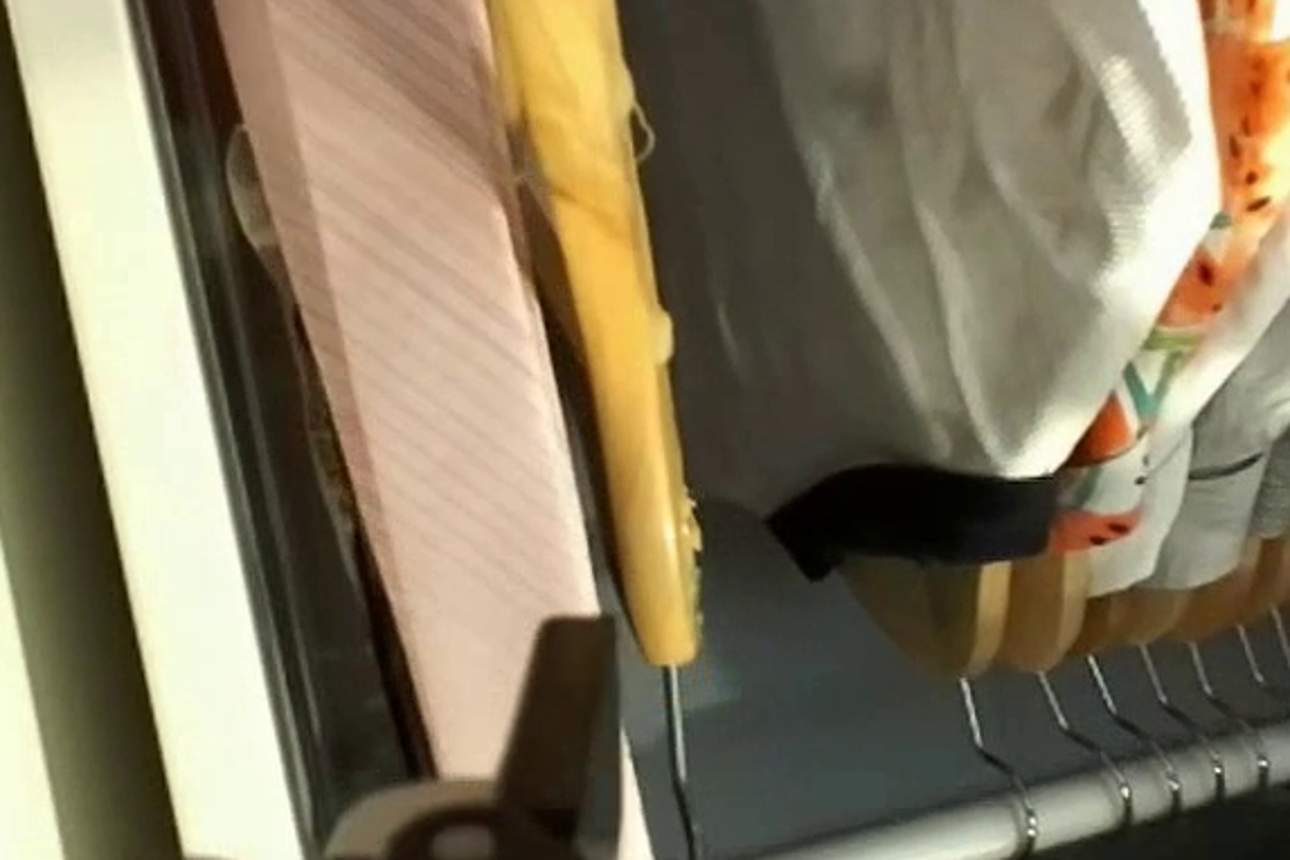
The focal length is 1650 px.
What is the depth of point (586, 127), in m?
0.278
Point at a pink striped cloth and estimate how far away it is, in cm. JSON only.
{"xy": [383, 219], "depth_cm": 28.6}
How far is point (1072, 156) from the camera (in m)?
0.456
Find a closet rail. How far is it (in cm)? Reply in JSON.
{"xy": [876, 856], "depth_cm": 60.3}
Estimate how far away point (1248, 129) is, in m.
0.460
